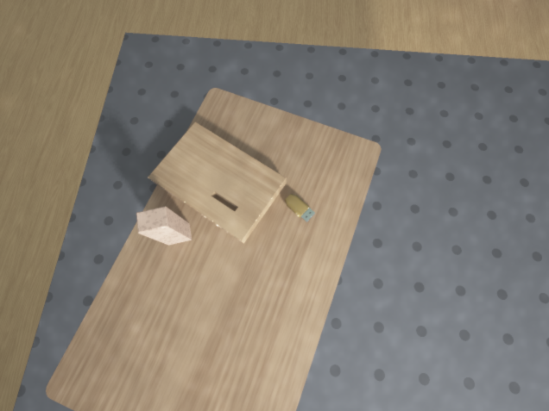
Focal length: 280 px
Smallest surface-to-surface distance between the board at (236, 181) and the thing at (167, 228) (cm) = 1.5
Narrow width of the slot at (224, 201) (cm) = 0.6
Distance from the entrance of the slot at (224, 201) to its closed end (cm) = 1.1
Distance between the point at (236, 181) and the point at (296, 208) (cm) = 7.2
